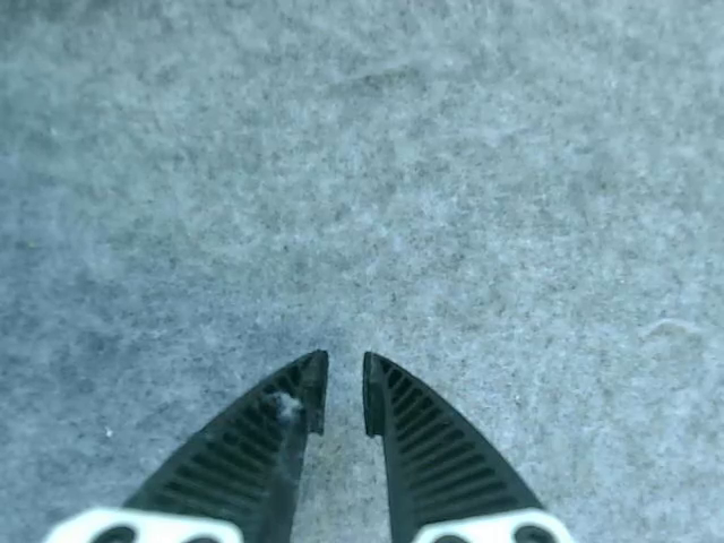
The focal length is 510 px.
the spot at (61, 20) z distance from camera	0.15 metres
